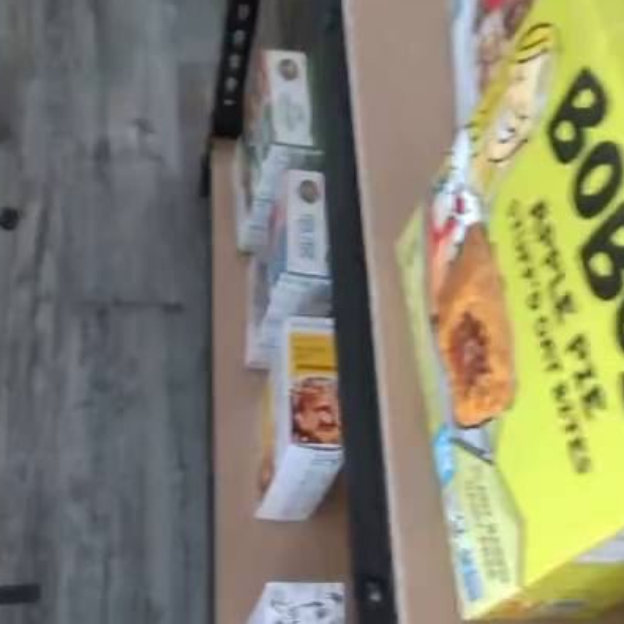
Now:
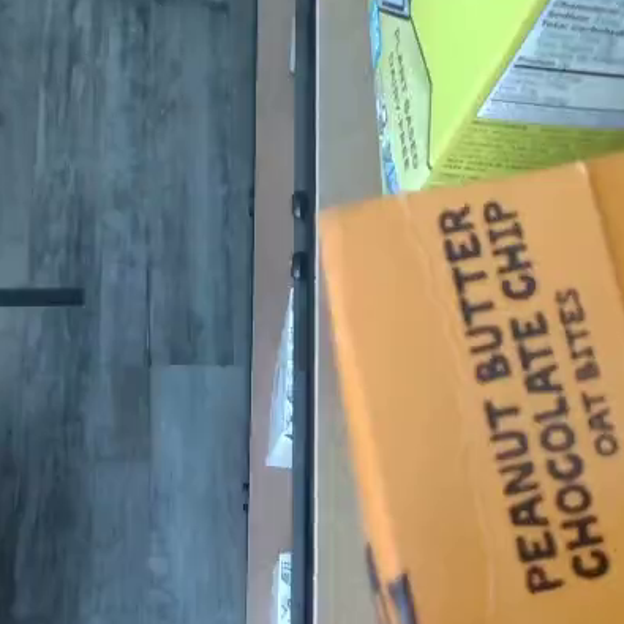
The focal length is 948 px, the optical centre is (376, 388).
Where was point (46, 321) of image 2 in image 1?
[1, 621]
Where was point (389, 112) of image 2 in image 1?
[466, 524]
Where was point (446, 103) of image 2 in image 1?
[542, 544]
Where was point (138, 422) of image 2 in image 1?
out of view
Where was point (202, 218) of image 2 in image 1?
[160, 505]
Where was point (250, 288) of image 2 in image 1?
[208, 571]
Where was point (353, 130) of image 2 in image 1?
[425, 528]
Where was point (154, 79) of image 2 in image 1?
[112, 376]
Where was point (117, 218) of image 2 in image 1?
[74, 510]
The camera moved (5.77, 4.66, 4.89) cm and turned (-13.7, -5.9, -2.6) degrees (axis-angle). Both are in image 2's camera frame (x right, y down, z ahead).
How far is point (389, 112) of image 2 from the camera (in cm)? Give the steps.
In image 1: (466, 524)
Lens distortion: small
Corrected for the turn = (466, 524) rotated by (13.7, 5.9, 2.6) degrees = (564, 303)
Disparity in y = 303 - 112 = 191 px
Pixels from centre = 303 - 388 = -85 px
Depth = (focal length · move down - pixels from centre · move ahead) / disparity = (948 · 4.66 - (-85) · 4.89) / 191 = (4417.68 - (-415.65)) / 191 = 4833.33 / 191 = 25.3 cm
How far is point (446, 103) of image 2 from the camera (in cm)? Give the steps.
In image 1: (542, 544)
Lens distortion: small
Corrected for the turn = (542, 544) rotated by (13.7, 5.9, 2.6) degrees = (640, 326)
Disparity in y = 326 - 103 = 223 px
Pixels from centre = 326 - 388 = -62 px
Depth = (focal length · move down - pixels from centre · move ahead) / disparity = (948 · 4.66 - (-62) · 4.89) / 223 = (4417.68 - (-303.18)) / 223 = 4720.86 / 223 = 21.2 cm
